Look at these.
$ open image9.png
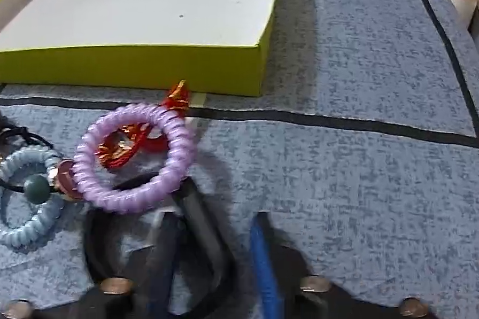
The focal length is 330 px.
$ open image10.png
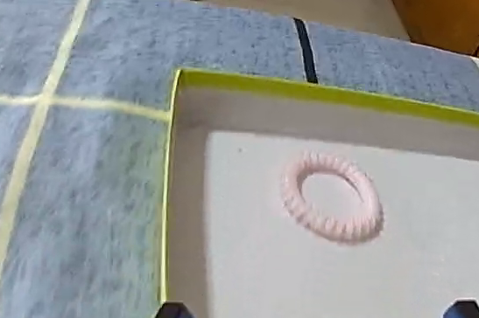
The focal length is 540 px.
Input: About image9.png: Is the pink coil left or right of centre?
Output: left
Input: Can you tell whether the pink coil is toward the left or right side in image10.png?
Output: right
